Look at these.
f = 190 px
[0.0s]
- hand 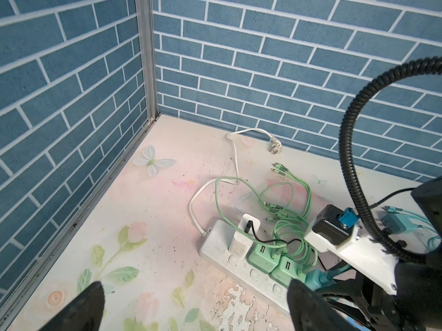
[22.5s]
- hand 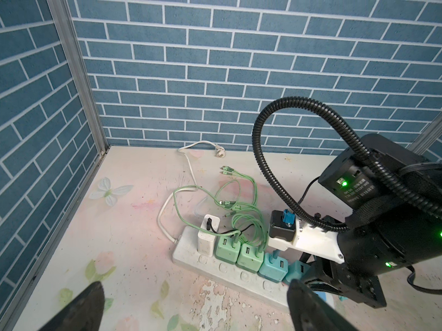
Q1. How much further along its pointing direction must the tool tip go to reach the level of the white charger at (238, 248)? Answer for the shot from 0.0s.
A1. 17.8 centimetres.

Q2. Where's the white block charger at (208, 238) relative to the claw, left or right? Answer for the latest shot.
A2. Right.

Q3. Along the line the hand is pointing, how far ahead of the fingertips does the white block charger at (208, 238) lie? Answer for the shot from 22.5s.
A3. 20.4 centimetres.

